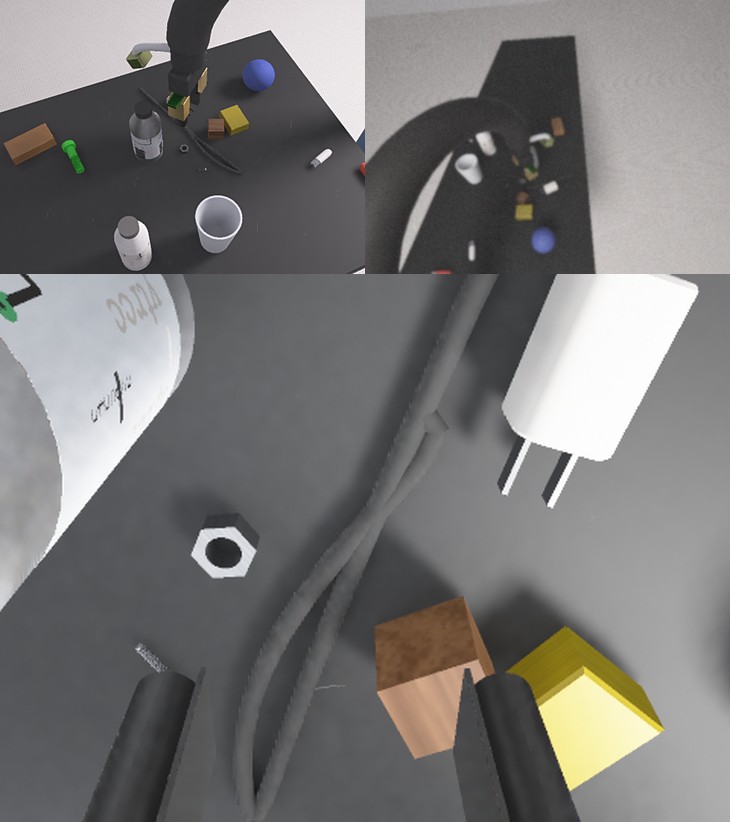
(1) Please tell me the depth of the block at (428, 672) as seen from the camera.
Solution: About 17.9 centimetres.
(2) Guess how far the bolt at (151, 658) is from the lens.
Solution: I'd estimate 20.8 centimetres.
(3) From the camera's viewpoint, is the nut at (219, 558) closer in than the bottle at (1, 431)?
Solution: no
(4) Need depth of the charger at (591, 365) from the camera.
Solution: I'd say 14.0 centimetres.
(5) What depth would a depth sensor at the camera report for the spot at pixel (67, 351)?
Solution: Around 9.2 centimetres.
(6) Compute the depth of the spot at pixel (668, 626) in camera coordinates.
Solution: I'd estimate 20.7 centimetres.
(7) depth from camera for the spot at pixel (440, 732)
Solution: 18.9 centimetres from the camera.
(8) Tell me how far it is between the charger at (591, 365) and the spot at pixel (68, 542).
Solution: Just about 14.9 centimetres.
